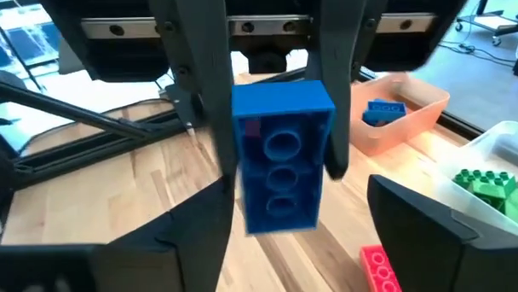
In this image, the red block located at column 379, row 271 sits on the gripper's right.
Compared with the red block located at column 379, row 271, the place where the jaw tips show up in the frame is higher.
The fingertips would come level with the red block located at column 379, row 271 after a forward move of 5.4 in.
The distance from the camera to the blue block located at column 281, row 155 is 4.1 in.
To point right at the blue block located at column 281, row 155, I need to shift 0.3 in to the left and 0.5 in up.
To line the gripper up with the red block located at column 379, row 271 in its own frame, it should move 4.0 in to the right and 7.4 in down.
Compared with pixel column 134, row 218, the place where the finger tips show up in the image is higher.
